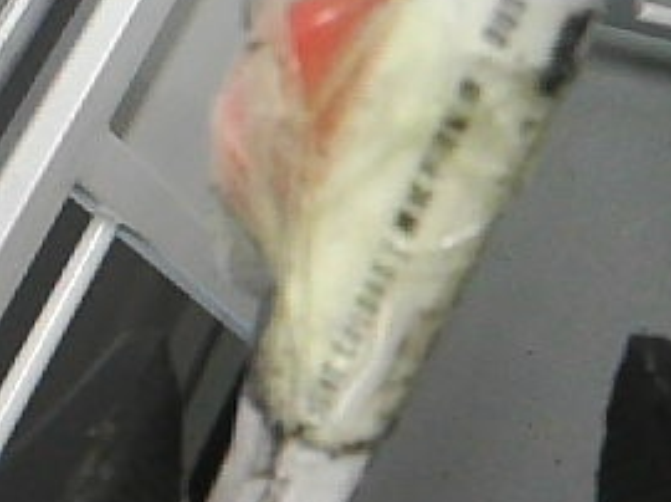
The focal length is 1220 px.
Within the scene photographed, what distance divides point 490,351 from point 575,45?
1021 millimetres

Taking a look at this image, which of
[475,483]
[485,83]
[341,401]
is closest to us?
[485,83]

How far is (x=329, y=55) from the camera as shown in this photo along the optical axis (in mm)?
86

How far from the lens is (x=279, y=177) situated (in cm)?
9.2

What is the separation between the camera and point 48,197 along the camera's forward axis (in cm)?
38.1

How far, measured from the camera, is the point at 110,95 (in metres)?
0.393

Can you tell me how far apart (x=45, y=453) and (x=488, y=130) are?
0.127ft

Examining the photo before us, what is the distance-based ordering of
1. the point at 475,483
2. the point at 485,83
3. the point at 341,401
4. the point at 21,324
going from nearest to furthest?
the point at 485,83 < the point at 341,401 < the point at 21,324 < the point at 475,483

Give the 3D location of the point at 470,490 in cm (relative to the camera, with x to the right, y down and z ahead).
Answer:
(11.2, 19.4, 104.4)

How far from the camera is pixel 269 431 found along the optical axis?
0.342ft

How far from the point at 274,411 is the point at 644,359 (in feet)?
0.106

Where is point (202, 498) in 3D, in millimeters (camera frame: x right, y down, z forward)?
(-12, 22, 114)

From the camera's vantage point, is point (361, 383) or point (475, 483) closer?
point (361, 383)

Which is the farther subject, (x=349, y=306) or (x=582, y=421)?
(x=582, y=421)

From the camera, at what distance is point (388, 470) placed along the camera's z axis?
1.066 meters

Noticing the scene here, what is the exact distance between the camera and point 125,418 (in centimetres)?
9.7

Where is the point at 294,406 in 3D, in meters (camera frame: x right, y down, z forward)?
(-0.003, 0.012, 0.101)

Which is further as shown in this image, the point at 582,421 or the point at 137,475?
the point at 582,421

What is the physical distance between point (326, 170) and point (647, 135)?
1087 mm

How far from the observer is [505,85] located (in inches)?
3.11

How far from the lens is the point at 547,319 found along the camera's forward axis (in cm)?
108.8

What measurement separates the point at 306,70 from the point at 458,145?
13 mm
